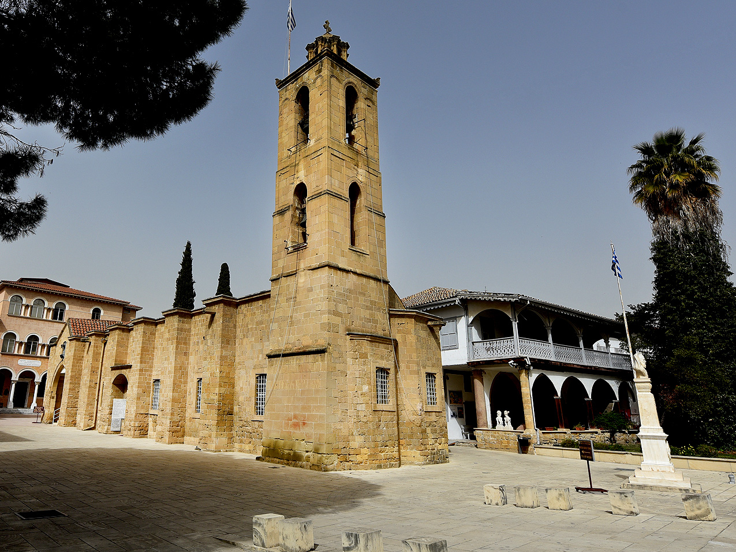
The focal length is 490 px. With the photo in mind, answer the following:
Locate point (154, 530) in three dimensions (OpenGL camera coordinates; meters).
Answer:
(-3.11, -3.68, -6.94)

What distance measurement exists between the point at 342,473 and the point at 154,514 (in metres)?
6.79

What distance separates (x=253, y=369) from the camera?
1774cm

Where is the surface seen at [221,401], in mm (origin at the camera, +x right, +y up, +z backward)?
(-5720, -4793, -18545)

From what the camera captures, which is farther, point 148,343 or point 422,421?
point 148,343

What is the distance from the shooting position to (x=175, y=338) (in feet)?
68.4

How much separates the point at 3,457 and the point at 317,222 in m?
11.7

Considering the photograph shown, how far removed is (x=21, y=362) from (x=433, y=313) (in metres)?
32.1

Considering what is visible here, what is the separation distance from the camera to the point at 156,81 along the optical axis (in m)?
6.98

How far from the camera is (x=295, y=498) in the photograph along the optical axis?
33.0 feet

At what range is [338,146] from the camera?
16950mm

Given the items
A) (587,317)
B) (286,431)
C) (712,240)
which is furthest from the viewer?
(587,317)

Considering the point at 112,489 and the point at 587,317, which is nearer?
the point at 112,489

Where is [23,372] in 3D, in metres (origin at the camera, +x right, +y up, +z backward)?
(-27.32, -7.65, -35.72)

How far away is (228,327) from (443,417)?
8.67m

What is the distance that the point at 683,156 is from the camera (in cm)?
2316

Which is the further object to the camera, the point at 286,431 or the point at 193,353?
the point at 193,353

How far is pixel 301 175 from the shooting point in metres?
17.2

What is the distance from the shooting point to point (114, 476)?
37.4 ft

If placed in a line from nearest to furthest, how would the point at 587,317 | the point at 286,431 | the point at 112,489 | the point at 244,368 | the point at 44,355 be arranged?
the point at 112,489 < the point at 286,431 < the point at 244,368 < the point at 587,317 < the point at 44,355

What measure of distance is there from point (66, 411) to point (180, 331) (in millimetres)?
14130

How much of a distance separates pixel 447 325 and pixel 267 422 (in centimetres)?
1314

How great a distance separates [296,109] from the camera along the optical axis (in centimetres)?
1842
